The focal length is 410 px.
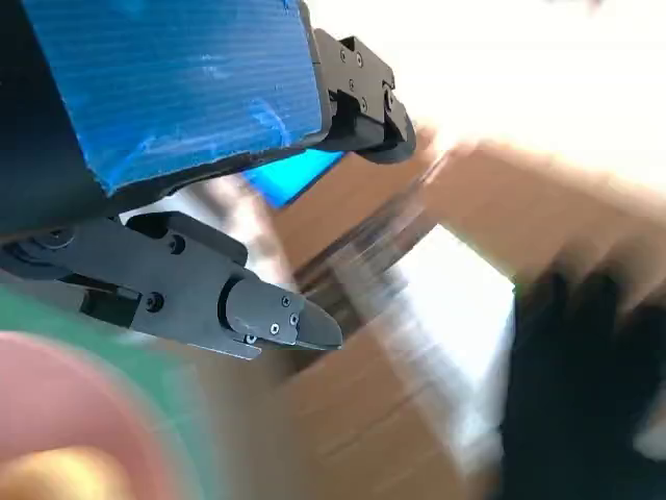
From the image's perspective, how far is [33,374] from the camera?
0.865ft

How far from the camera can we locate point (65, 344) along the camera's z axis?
1.416 feet

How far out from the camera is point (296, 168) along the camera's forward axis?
43.61 inches

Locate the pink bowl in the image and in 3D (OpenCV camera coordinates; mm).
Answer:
(62,407), at (-180, 104, 271)

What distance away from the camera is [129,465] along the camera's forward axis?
26.9 centimetres

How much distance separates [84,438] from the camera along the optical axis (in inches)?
10.80

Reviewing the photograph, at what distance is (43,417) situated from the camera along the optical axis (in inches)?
10.46

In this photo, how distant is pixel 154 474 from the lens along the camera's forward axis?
0.875 ft

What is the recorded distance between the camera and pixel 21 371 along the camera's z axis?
25.9 cm

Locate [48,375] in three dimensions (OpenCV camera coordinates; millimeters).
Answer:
(-189, 82, 269)
